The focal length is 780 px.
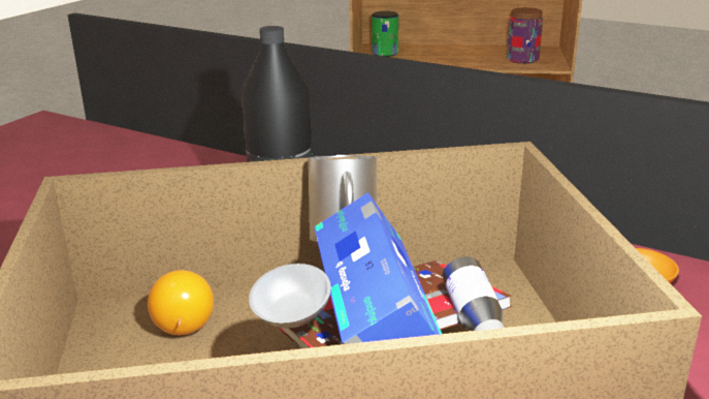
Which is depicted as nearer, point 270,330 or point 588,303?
point 588,303

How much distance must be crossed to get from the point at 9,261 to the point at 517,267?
0.627m

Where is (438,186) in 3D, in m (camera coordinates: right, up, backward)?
(0.107, 0.016, -0.996)

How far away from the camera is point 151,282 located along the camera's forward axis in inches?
38.98

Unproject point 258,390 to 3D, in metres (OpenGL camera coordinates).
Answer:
(-0.075, -0.149, -0.608)

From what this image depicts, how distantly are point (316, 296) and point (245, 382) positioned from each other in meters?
0.176

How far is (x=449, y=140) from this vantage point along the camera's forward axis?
132.4 cm

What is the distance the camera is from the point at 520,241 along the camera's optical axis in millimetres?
1031

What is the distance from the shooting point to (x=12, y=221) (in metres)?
1.192

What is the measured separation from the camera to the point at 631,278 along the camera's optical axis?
29.03 inches

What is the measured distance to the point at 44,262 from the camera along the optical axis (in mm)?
844

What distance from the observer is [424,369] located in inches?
24.61

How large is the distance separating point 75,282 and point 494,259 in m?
0.547

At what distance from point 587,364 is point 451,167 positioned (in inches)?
15.28

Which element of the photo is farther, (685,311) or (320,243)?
(320,243)

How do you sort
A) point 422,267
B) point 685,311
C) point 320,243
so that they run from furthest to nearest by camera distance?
point 422,267 → point 320,243 → point 685,311

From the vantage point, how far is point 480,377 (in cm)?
63.8
